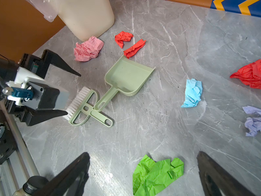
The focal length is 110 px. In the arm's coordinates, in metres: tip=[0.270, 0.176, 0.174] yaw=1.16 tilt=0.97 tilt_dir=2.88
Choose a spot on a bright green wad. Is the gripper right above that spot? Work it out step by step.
Bright green wad: pixel (157, 174)
Going straight down, the gripper lands at: (157, 156)
Offset right in the picture ≈ -0.002 m
Offset up in the picture ≈ -0.029 m
Picture right, in the arm's axes = (cos(yaw), sin(yaw)) = (cos(1.16), sin(1.16)) = (0.399, 0.917)
Picture up, in the arm's axes = (-sin(yaw), cos(yaw)) = (-0.917, 0.399)
Move = offset right * picture right + offset up * picture up = -0.002 * (0.399, 0.917) + (-0.029) * (-0.917, 0.399) = (0.026, -0.013) m
Target = tip + move = (0.270, 0.176) + (0.026, -0.013) = (0.296, 0.163) m
Distance to move = sqrt(0.026^2 + (-0.013)^2) = 0.029 m
Lined up (within 0.02 m)? 0.029 >= 0.02, so no
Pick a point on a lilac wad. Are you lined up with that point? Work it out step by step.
Lilac wad: pixel (259, 122)
Going straight down, the gripper lands at: (157, 156)
Offset right in the picture ≈ 0.201 m
Offset up in the picture ≈ 0.055 m
Picture right, in the arm's axes = (cos(yaw), sin(yaw)) = (cos(1.16), sin(1.16)) = (0.399, 0.917)
Picture up, in the arm's axes = (-sin(yaw), cos(yaw)) = (-0.917, 0.399)
Move = offset right * picture right + offset up * picture up = 0.201 * (0.399, 0.917) + 0.055 * (-0.917, 0.399) = (0.030, 0.206) m
Target = tip + move = (0.270, 0.176) + (0.030, 0.206) = (0.300, 0.382) m
Distance to move = sqrt(0.030^2 + 0.206^2) = 0.208 m
Lined up (within 0.02 m)? 0.208 >= 0.02, so no
